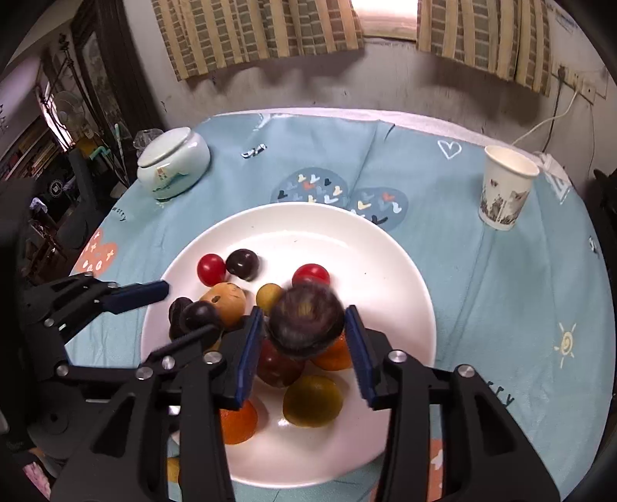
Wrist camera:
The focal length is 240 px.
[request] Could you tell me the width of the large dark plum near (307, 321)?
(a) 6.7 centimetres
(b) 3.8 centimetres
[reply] b
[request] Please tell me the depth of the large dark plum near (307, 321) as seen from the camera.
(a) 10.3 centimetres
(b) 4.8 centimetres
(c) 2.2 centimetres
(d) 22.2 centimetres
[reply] a
